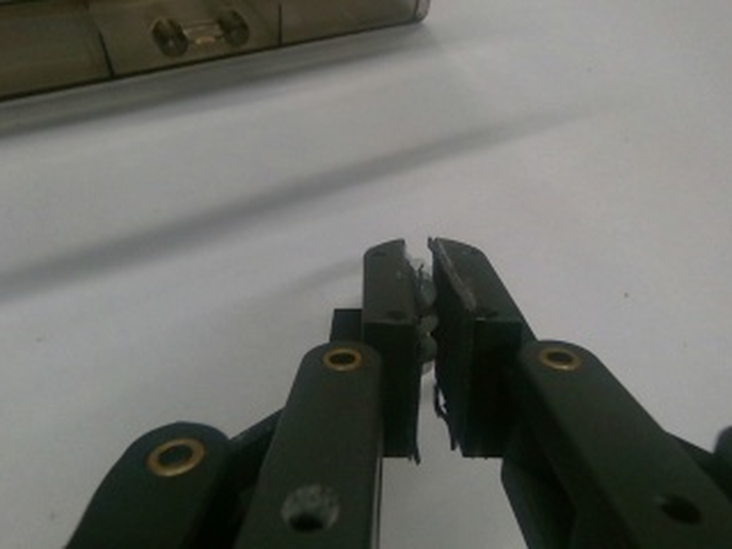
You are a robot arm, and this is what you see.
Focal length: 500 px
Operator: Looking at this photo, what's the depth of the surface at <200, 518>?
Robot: about 51 millimetres
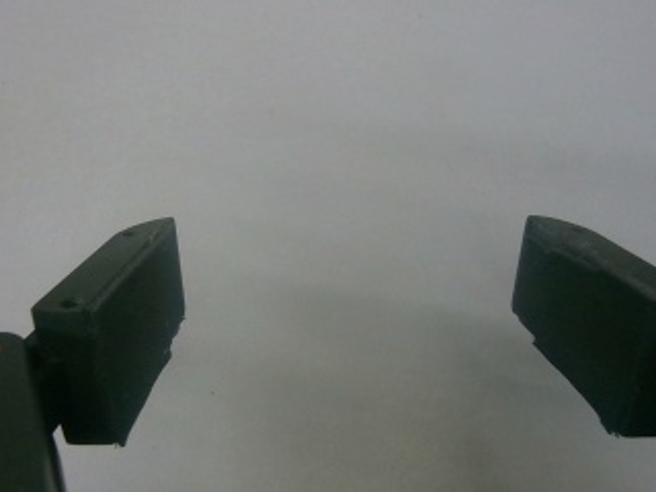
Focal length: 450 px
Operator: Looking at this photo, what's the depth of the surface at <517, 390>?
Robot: about 118 millimetres
